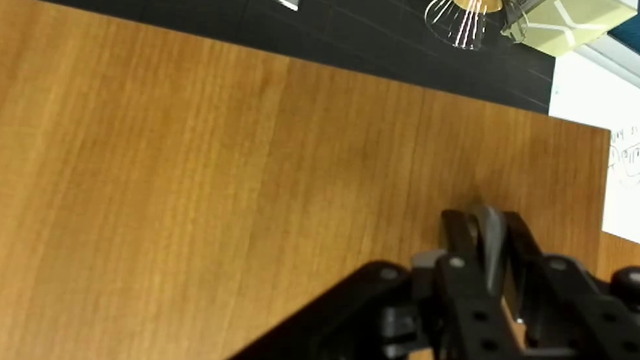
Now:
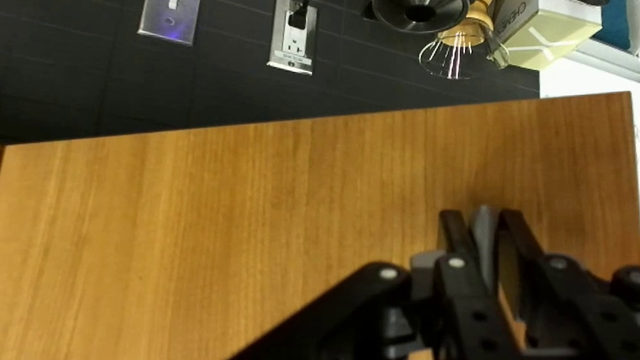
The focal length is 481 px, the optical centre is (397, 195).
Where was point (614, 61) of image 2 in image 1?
[632, 70]
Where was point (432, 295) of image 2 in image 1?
on the gripper
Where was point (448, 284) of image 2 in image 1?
on the gripper
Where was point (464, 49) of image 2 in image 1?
[477, 16]
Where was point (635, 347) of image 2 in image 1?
on the gripper
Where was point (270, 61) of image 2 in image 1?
out of view
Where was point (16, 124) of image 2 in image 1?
out of view
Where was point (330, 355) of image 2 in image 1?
on the gripper
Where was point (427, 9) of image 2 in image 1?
out of view
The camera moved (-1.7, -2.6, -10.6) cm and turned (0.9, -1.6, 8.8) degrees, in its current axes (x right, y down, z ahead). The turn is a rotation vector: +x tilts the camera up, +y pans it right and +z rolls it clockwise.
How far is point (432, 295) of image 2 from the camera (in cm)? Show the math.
Match in image 1: it moves with the camera, so can't triangulate
Depth by eye ≈ 12.2 cm
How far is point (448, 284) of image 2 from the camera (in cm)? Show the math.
Match in image 1: it moves with the camera, so can't triangulate
Depth by eye ≈ 11.6 cm
